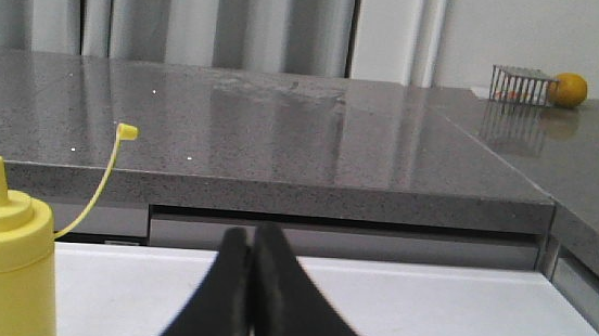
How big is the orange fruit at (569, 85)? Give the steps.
Real size ~ 6.9 cm
Edges: (569, 73), (569, 107)
Size in pixels = 107 - 73 = 34 px
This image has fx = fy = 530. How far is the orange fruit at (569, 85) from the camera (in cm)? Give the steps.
Distance from the camera = focal length * real size / size in pixels = 530 * 6.9 / 34 = 107.6 cm
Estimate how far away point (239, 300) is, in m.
0.083
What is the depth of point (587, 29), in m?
1.144
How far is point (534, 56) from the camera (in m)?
1.161
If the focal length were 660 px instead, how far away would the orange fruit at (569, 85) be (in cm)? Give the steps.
Distance from the camera = focal length * real size / size in pixels = 660 * 6.9 / 34 = 133.9 cm
